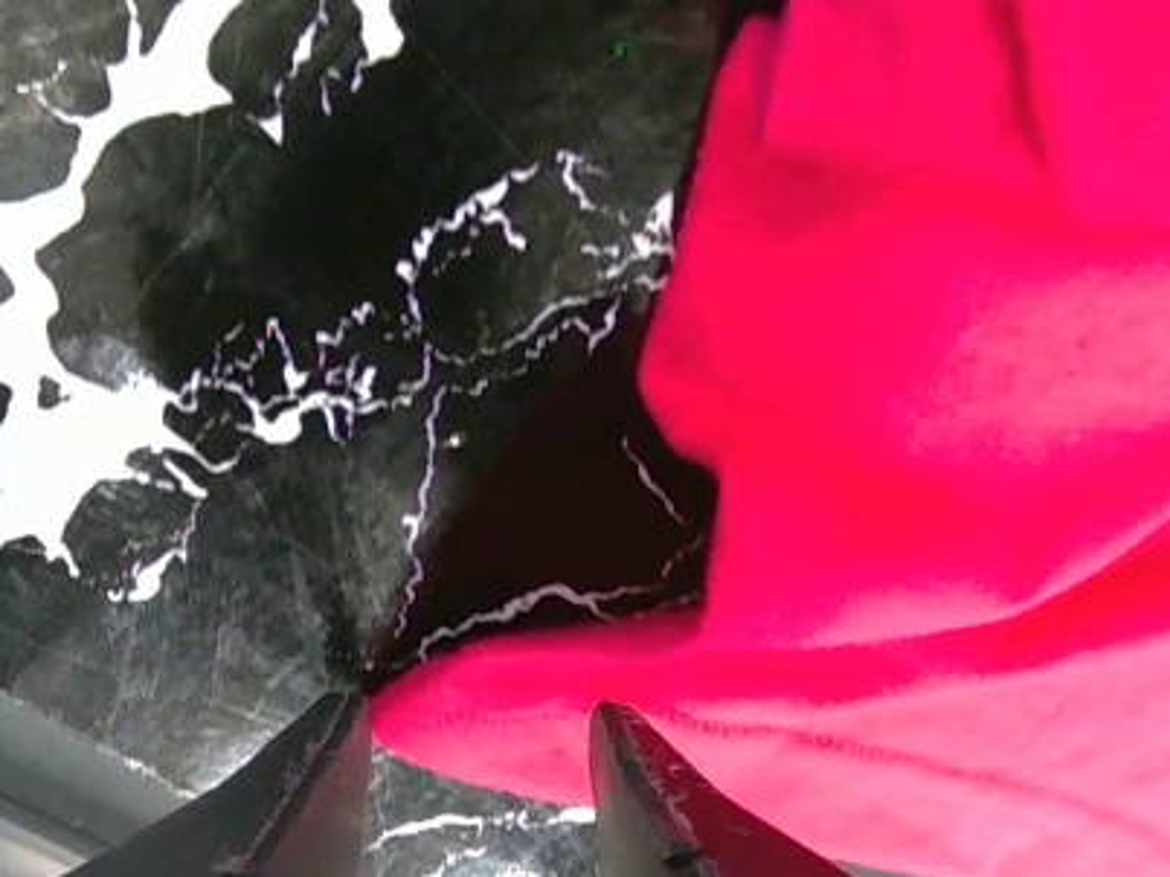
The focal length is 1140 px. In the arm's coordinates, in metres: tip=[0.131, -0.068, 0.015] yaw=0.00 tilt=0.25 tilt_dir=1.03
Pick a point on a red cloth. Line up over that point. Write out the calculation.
Red cloth: pixel (1032, 361)
Where the gripper would land: (475, 722)
Gap right in the picture ≈ 0.064 m
Gap up in the picture ≈ 0.049 m
Picture right, in the arm's axes = (cos(yaw), sin(yaw)) = (cos(0.00), sin(0.00)) = (1.000, 0.000)
Picture up, in the arm's axes = (-sin(yaw), cos(yaw)) = (0.000, 1.000)
Move = gap right × picture right + gap up × picture up = 0.064 × (1.000, 0.000) + 0.049 × (0.000, 1.000) = (0.064, 0.049) m
New position = tip + move = (0.131, -0.068) + (0.064, 0.049) = (0.195, -0.019) m
Distance to move = √(0.064² + 0.049²) = 0.081 m
Lined up already (within 0.02 m)? 0.081 ≥ 0.02, so no
